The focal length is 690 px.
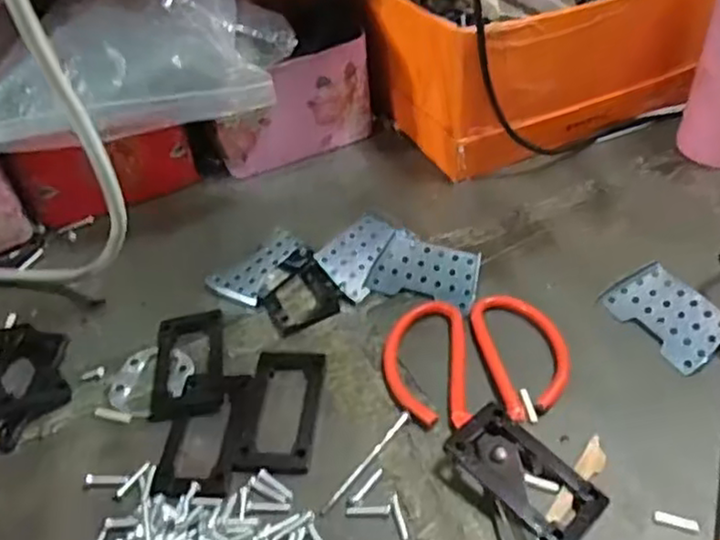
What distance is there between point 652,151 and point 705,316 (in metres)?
0.194

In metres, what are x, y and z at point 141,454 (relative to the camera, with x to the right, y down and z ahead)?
(-0.121, 0.102, 0.381)

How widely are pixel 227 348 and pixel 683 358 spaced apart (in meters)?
0.273

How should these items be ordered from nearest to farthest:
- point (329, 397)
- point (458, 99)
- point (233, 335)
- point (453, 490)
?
point (453, 490) → point (329, 397) → point (233, 335) → point (458, 99)

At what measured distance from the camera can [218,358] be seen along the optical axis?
427 millimetres

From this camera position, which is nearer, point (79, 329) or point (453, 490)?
point (453, 490)

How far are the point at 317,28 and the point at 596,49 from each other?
0.721 feet

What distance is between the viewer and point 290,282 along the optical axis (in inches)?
18.56

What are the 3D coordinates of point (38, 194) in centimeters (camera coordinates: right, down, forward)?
(-24.5, -5.7, 52.3)

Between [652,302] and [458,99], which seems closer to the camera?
[652,302]

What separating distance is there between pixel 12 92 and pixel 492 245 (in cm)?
34.0

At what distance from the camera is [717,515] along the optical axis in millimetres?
331

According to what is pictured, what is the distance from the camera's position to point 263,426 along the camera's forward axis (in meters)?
0.389

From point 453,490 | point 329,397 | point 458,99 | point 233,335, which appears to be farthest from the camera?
point 458,99

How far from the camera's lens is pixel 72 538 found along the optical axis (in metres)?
0.349

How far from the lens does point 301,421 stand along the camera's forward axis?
15.37 inches

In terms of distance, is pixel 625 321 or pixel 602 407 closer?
pixel 602 407

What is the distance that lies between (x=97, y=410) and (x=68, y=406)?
1.9cm

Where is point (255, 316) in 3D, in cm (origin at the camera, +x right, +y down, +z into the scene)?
(-6.8, 3.0, 45.2)

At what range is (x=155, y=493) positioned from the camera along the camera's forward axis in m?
0.356

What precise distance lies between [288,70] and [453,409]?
293mm

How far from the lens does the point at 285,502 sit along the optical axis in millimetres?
354

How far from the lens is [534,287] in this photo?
45.2 centimetres
